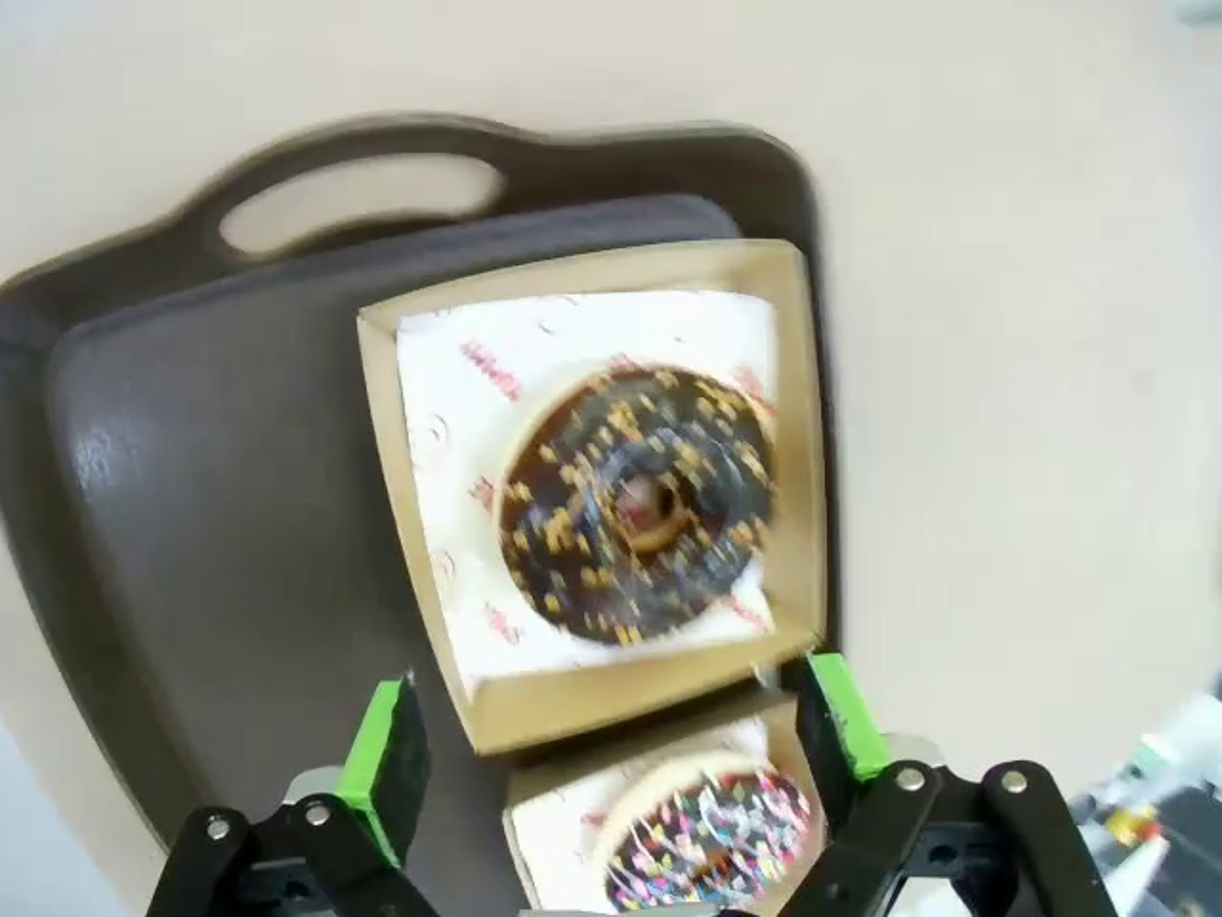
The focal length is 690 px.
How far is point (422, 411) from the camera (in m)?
0.21
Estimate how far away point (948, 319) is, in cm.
26.8
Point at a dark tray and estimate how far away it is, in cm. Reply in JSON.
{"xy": [193, 497], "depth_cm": 20.3}
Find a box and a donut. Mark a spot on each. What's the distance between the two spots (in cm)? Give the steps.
Box: at (524, 711), depth ≈ 23.1 cm
Donut: at (634, 507), depth ≈ 21.3 cm
Gap across the image ≈ 8.2 cm
Depth gap = 23.1 - 21.3 = 1.8 cm
Total distance = √(gap across the image² + depth gap²) = √(8.2² + 1.8²) = 8.4 cm
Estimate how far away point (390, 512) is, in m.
0.22
